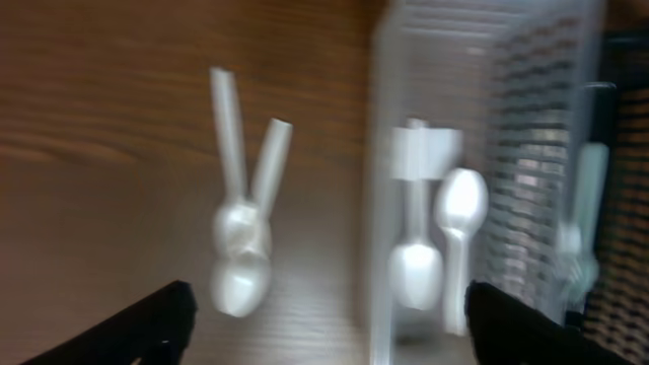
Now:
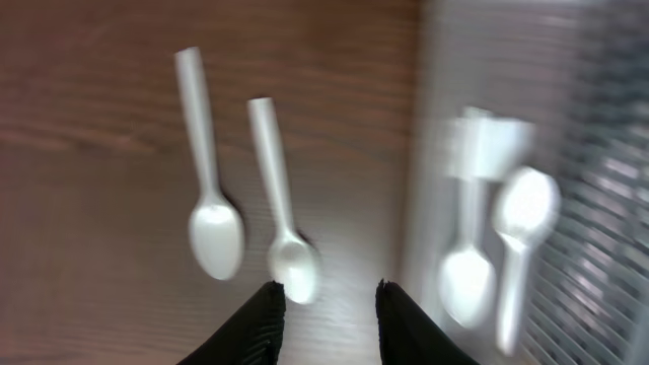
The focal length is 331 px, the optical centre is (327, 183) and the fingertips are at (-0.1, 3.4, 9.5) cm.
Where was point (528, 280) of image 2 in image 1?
[469, 264]
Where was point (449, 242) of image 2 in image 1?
[399, 236]
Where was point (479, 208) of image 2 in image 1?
[423, 204]
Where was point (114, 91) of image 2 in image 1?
[100, 106]
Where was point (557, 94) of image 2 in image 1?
[480, 107]
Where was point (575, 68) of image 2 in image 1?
[491, 86]
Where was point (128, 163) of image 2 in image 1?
[111, 173]
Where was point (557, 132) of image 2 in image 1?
[481, 138]
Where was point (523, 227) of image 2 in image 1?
[461, 218]
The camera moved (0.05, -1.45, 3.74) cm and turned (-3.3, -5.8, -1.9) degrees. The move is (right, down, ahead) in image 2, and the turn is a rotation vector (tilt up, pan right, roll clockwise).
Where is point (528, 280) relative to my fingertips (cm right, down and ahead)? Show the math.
In image 1: (469, 264)
Lens distortion: small
Without the rotation = (469, 264) rotated by (3.3, 5.8, 1.9) degrees = (506, 253)
Parallax in y = 253 − 280 = -27 px
Pixels from centre = 253 − 183 = 70 px
Depth = (focal length × move down − pixels from centre × move ahead) / parallax = (331 × (-1.45) − 70 × 3.74) / (-27) = (-479.95 − 261.8) / (-27) = -741.75 / (-27) = 27.5 cm
Right of the camera ≈ 17.0 cm
Down from the camera ≈ 8.2 cm
From the fingertips = (right, down, depth) − fingertips = (17.0, 8.2, 27.5) − (-0.1, 3.4, 9.5) = (17.1, 4.8, 18.0) cm
Between the fingers? no
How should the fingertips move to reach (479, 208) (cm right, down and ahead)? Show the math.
In image 1: (423, 204)
Lens distortion: small
Without the rotation = (423, 204) rotated by (3.3, 5.8, 1.9) degrees = (460, 189)
Parallax in x = 460 − 479 = -19 px
Pixels from centre = 460 − 327 = 133 px
Depth = (focal length × move right − pixels from centre × move ahead) / parallax = (331 × 0.05 − 133 × 3.74) / (-19) = (16.55 − 497.42) / (-19) = -480.87 / (-19) = 25.3 cm
Right of the camera = (x − centre x) × depth / focal length = (479 − 327) × 25.3 / 331 = 11.6 cm
Down from the camera = (y − centre y) × depth / focal length = (208 − 183) × 25.3 / 331 = 1.9 cm
From the fingertips = (right, down, depth) − fingertips = (11.6, 1.9, 25.3) − (-0.1, 3.4, 9.5) = (11.7, -1.5, 15.8) cm
Between the fingers? no
